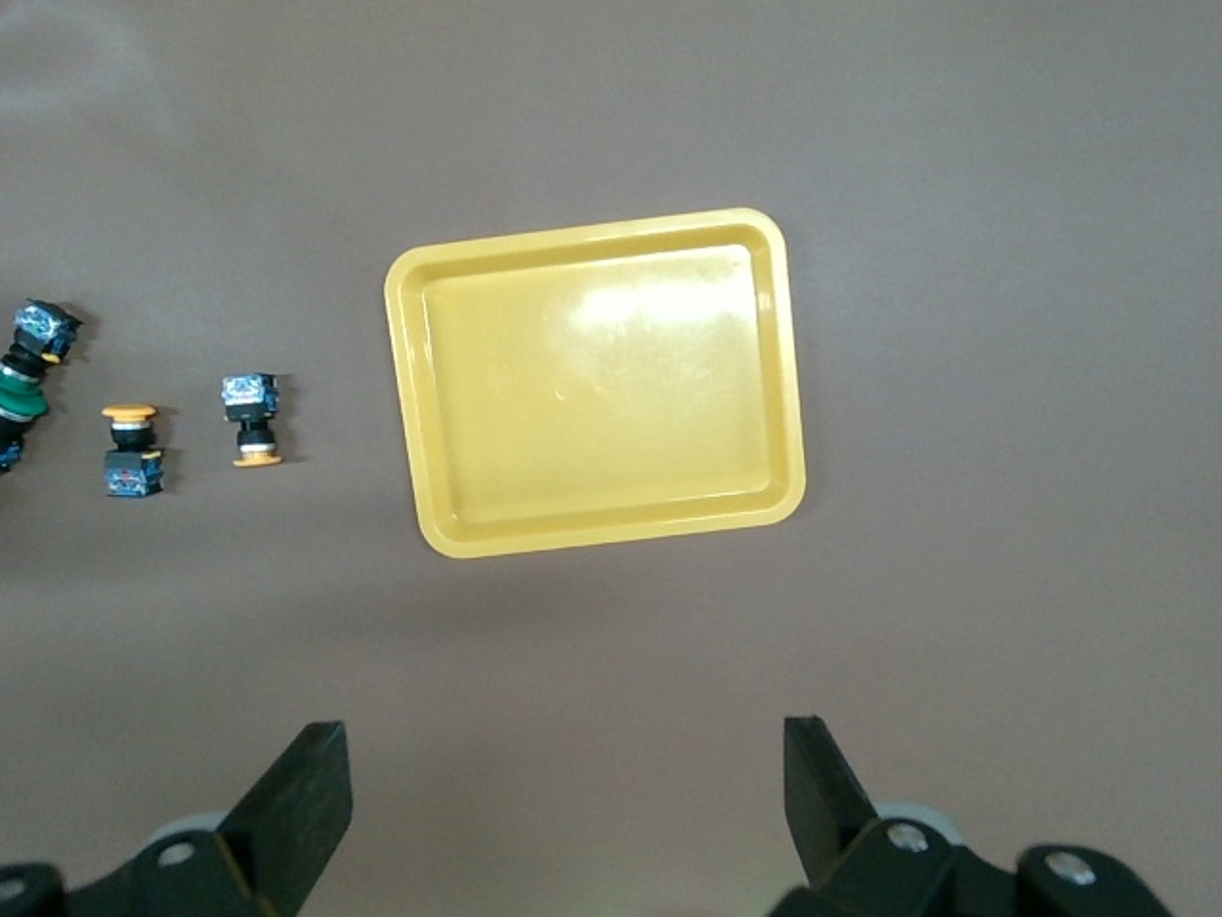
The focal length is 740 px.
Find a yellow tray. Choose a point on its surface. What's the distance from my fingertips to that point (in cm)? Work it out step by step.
Where the fingertips would meet: pixel (566, 730), depth ≈ 16.4 cm
Yellow tray: pixel (600, 377), depth ≈ 64.5 cm
Forward = object depth - fingertip depth = 64.5 - 16.4 = 48.1 cm
Right of the fingertips ≈ -0.2 cm
Down from the fingertips ≈ -13.3 cm
Total distance = √(forward² + right² + down²) = √(48.1² + (-0.2)² + (-13.3)²) = 49.9 cm
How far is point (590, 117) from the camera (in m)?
0.618
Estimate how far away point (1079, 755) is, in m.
0.676
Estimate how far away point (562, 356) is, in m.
0.643
